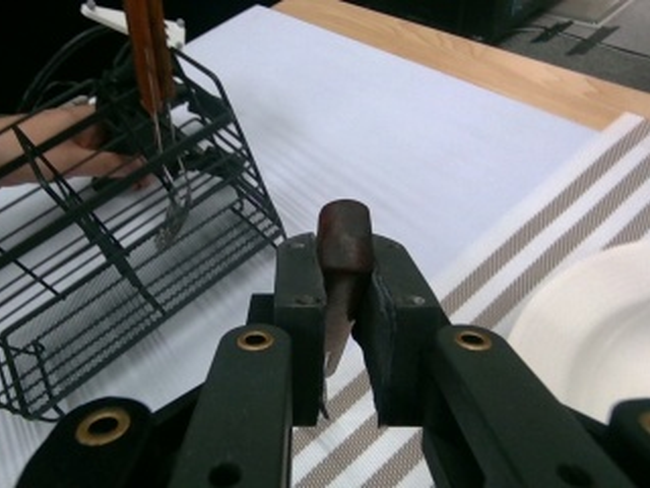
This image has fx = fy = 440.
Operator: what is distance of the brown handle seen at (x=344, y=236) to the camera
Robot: The distance from the camera to the brown handle seen at (x=344, y=236) is 9.6 cm.
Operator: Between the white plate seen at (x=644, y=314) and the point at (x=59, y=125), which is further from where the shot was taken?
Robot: Comparing the white plate seen at (x=644, y=314) and the point at (x=59, y=125), the more distant object is the point at (x=59, y=125).
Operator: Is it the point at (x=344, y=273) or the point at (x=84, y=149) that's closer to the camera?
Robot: Between the point at (x=344, y=273) and the point at (x=84, y=149), the one that comes first in depth is the point at (x=344, y=273).
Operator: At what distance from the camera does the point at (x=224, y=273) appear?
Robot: In this image, the depth of the point at (x=224, y=273) is roughly 29.5 cm.
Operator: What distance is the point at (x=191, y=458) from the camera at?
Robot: The distance from the camera to the point at (x=191, y=458) is 4.8 cm.
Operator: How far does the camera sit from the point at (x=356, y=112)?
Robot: From the lens, the point at (x=356, y=112) is about 42.6 cm away.
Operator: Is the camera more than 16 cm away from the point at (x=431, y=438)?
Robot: No
